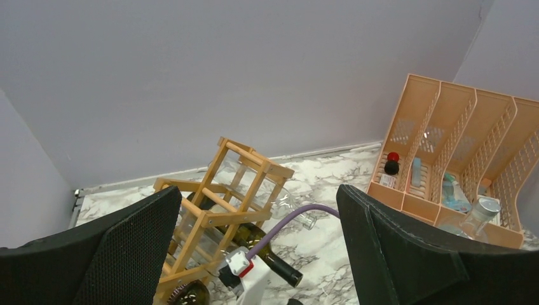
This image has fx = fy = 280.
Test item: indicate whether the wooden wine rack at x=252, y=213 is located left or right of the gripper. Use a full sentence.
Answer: Relative to my fingers, the wooden wine rack at x=252, y=213 is on my left.
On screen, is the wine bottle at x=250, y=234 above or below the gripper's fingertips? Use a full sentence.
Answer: The wine bottle at x=250, y=234 appears below the gripper's fingertips in the picture.
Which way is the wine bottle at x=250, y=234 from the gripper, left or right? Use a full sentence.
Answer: Relative to the end effector, the wine bottle at x=250, y=234 falls on the left.
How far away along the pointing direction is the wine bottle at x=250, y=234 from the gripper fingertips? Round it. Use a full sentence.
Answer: The forward distance from the fingertips along the gripper's axis to the wine bottle at x=250, y=234 is 15 centimeters.
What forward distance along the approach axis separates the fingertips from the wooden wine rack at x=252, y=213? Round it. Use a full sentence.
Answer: Counting only the direction the gripper points, the wooden wine rack at x=252, y=213 is ahead of the jaw tips by 17 centimeters.
